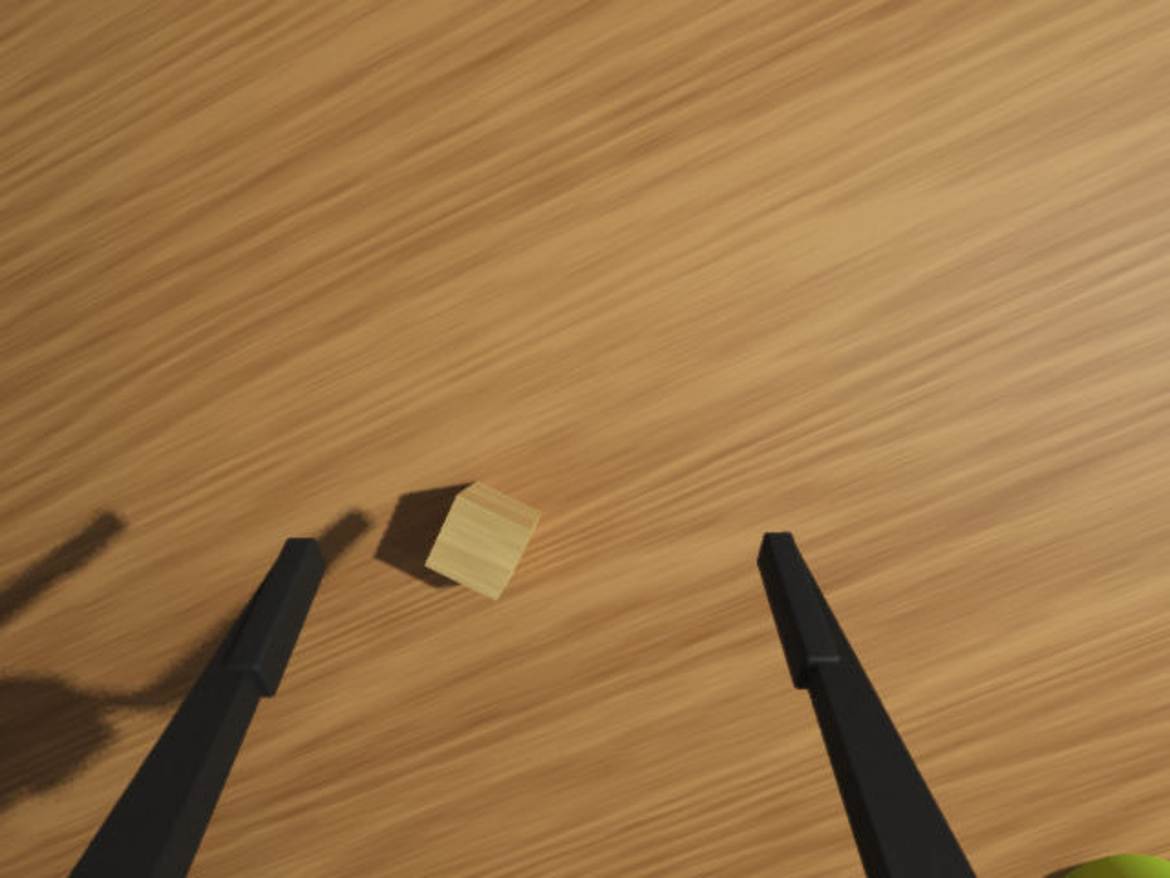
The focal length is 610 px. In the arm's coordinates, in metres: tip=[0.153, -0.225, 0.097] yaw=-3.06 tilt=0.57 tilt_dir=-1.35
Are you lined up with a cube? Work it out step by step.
Cube: pixel (483, 540)
Where the gripper would land: (589, 459)
Offset right in the image ≈ -0.045 m
Offset up in the image ≈ -0.031 m
Image right, in the arm's axes = (cos(yaw), sin(yaw)) = (cos(-3.06), sin(-3.06)) = (-0.997, -0.082)
Image up, in the arm's axes = (-sin(yaw), cos(yaw)) = (0.082, -0.997)
Move = offset right × image right + offset up × image up = -0.045 × (-0.997, -0.082) + (-0.031) × (0.082, -0.997) = (0.042, 0.035) m
Target = tip + move = (0.153, -0.225) + (0.042, 0.035) = (0.195, -0.190) m
Length of the move = √(0.042² + 0.035²) = 0.055 m
Lined up (within 0.02 m)? 0.055 ≥ 0.02, so no
